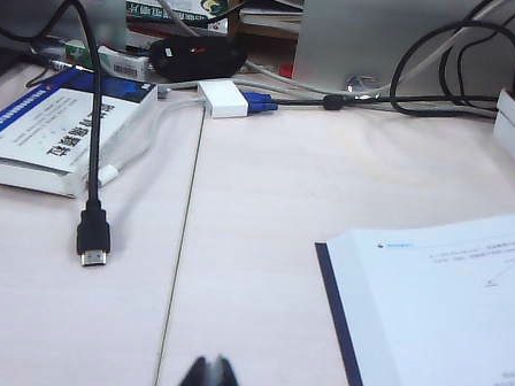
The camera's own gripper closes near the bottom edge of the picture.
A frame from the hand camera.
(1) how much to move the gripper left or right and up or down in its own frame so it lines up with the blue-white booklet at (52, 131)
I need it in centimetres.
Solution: 16.4 cm to the left and 10.1 cm down.
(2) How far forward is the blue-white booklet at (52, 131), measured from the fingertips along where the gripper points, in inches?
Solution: 12.5 in.
